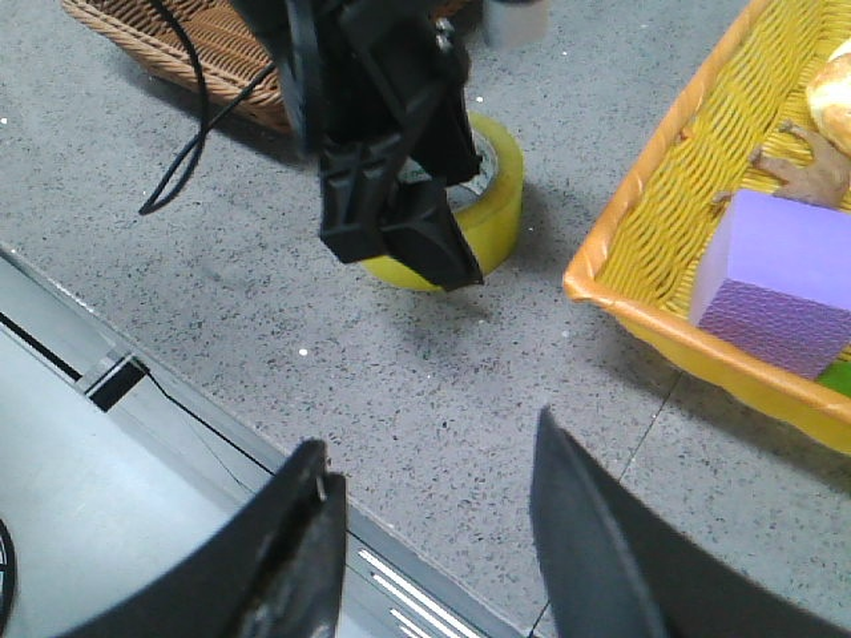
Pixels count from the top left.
**Sliding the camera sideways to get the yellow basket at column 633, row 266 out of the shot quickest, which way should it move, right or left?**
left

**Should a rope on the yellow basket at column 633, row 266 be pulled rightwards to centre it in the frame?**
no

